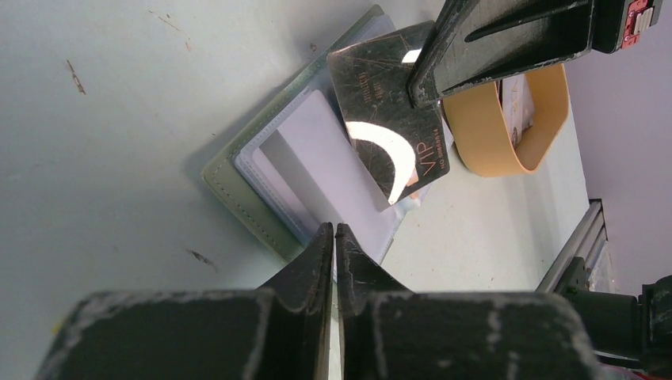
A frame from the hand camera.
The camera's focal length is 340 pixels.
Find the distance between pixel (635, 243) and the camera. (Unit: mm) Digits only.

585

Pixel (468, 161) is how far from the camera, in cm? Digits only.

26.0

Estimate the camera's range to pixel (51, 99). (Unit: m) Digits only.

0.102

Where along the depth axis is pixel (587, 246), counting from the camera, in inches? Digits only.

19.6

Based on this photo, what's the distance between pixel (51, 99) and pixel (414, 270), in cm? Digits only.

19.2

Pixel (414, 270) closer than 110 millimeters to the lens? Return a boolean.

false

